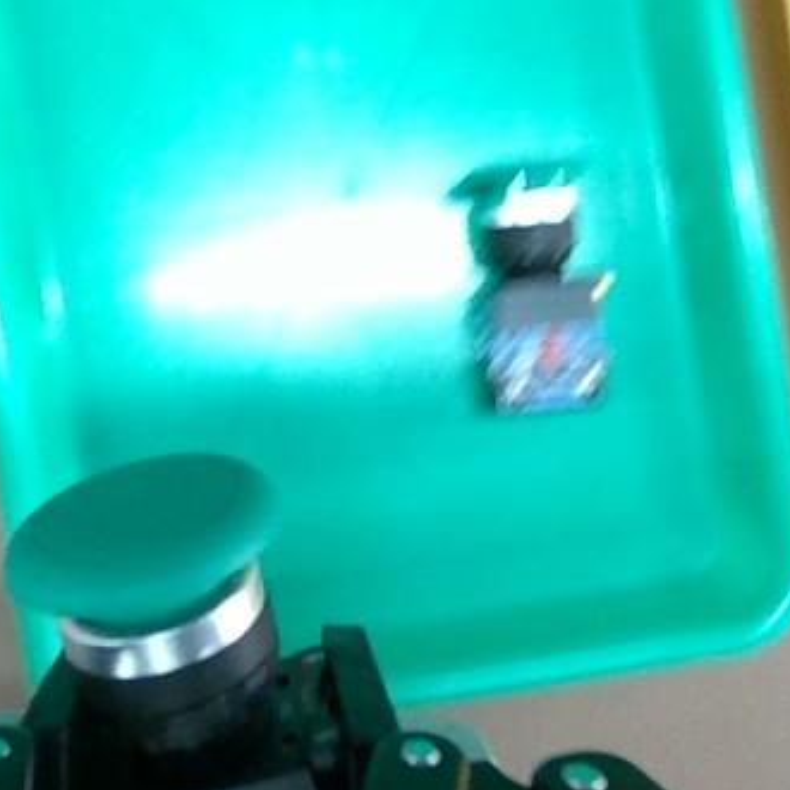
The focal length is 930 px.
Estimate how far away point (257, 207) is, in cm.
31.4
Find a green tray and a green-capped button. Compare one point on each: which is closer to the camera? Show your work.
Green tray: at (242, 5), depth ≈ 31.3 cm
Green-capped button: at (130, 544), depth ≈ 13.1 cm
Comparison: 13.1 < 31.3
Closer: green-capped button
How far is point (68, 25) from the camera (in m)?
0.313
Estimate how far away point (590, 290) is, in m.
0.287
